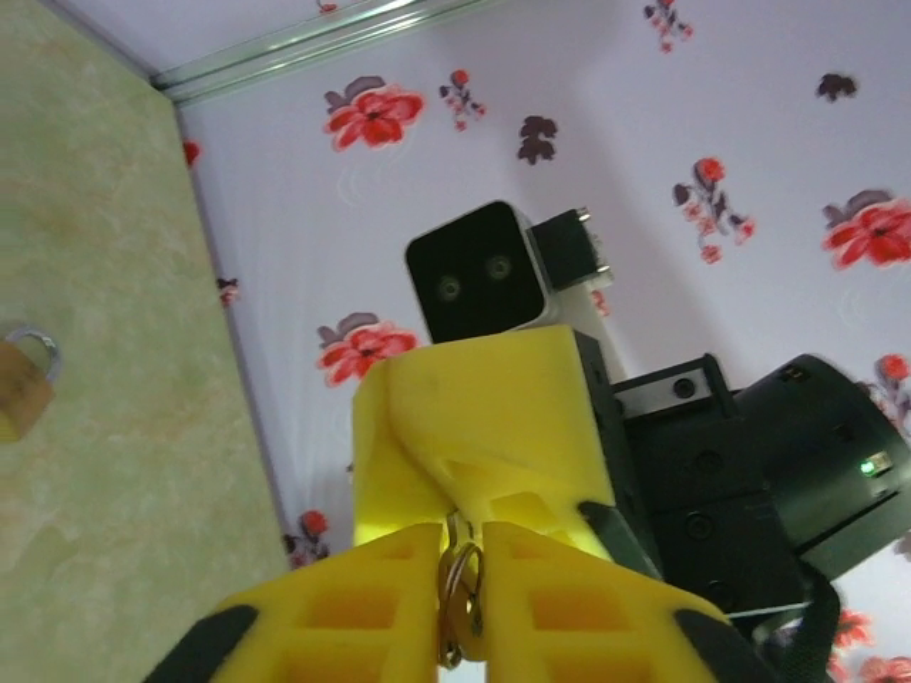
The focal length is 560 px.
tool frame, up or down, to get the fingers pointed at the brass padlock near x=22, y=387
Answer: Down.
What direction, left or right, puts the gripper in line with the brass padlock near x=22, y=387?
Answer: Left.
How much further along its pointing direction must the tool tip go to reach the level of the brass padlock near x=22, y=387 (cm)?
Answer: 19.3 cm.
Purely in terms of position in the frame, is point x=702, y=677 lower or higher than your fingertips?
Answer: Lower.
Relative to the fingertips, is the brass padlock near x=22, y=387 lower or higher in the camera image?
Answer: Higher.
